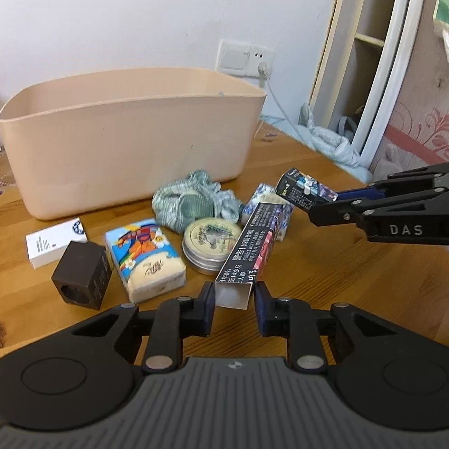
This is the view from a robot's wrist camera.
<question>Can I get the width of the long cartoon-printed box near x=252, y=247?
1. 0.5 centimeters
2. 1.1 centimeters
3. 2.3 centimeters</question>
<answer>3</answer>
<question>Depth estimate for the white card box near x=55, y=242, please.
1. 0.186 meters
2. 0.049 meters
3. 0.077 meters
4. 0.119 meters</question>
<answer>1</answer>
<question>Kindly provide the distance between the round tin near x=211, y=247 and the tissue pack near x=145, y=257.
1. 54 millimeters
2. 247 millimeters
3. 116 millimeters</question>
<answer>1</answer>
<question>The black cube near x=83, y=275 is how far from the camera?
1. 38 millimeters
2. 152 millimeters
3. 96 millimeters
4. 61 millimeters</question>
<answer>2</answer>
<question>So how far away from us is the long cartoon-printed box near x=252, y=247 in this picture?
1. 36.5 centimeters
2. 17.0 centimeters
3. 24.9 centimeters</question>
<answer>2</answer>
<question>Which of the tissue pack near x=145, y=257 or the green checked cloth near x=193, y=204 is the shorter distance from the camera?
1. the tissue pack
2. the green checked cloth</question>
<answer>1</answer>
